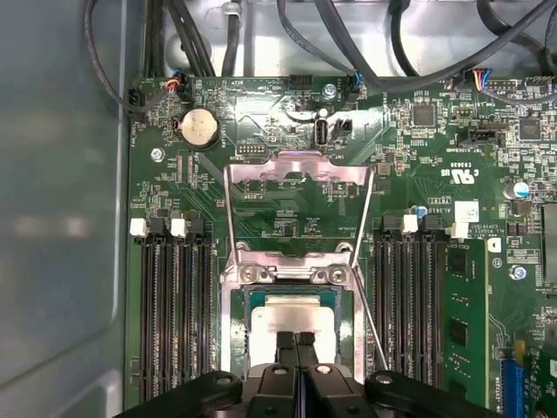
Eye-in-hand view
Question: If you covered the left half of this photo with your hand, would most of the chip at (528, 125) still be visible?
Answer: Yes

Question: If you stood in front of the camera looking at it, would the green motherboard at (455, 161) be on your right?
Answer: No

